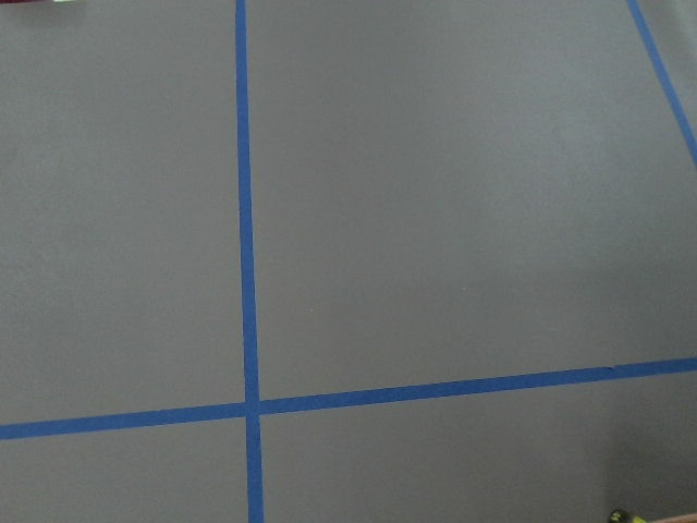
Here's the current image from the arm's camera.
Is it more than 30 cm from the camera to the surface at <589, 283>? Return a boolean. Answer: true
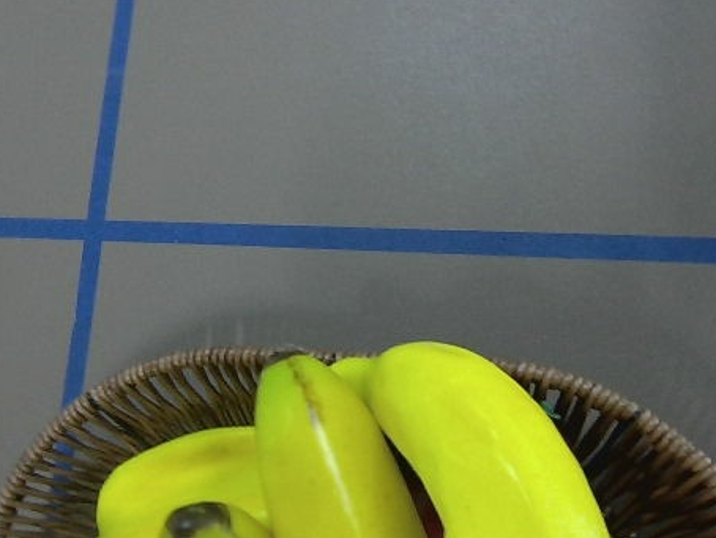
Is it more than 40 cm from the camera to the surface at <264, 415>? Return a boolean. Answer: false
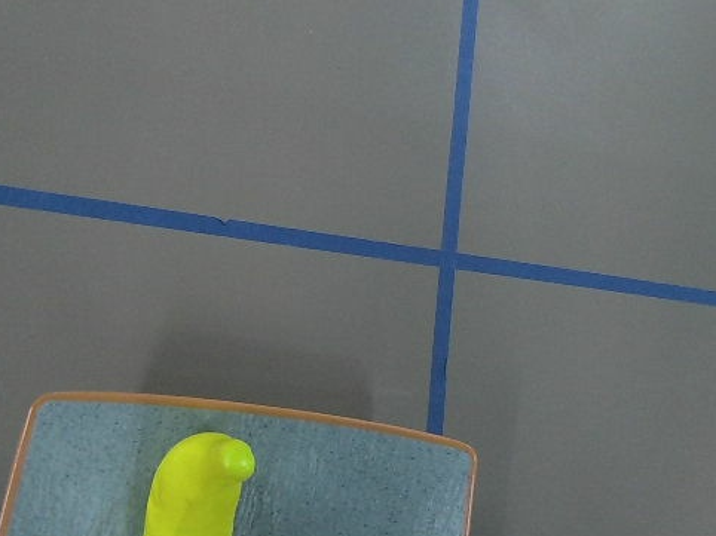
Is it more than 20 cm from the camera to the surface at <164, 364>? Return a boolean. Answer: true
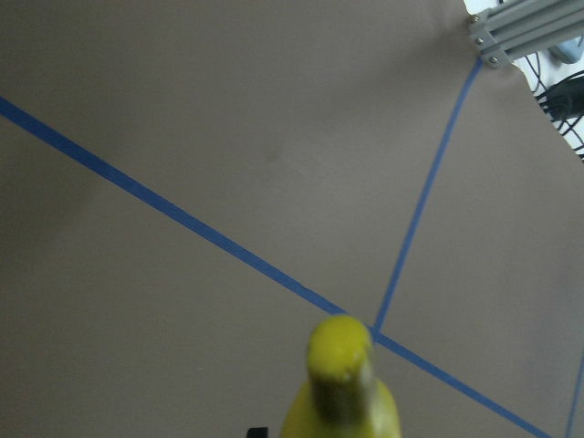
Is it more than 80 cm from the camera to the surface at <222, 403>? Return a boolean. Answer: false
